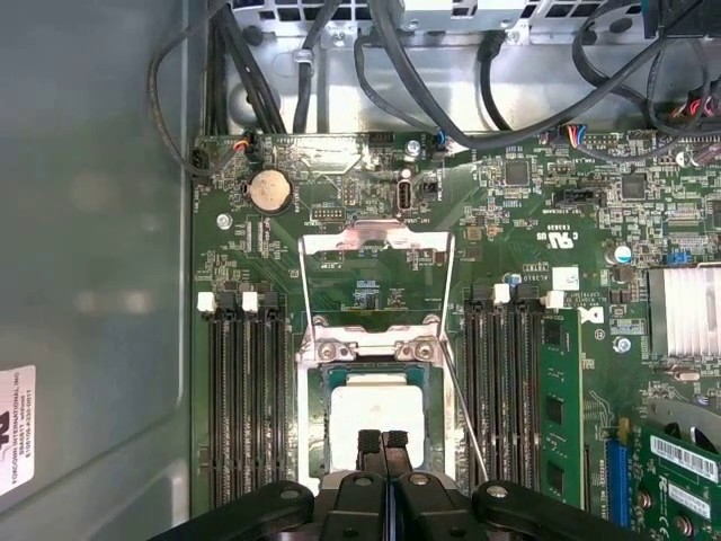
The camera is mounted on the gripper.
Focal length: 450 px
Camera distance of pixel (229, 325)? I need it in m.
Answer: Somewhere near 0.215 m.
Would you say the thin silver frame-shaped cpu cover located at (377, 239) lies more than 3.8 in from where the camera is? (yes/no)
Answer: yes
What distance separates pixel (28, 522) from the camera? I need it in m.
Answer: Estimated at 0.116 m.
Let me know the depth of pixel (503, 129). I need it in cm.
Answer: 23.0 cm from the camera.
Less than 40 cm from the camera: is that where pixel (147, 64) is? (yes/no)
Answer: yes
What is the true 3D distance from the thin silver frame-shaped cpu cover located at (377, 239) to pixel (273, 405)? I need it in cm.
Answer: Around 9.5 cm.
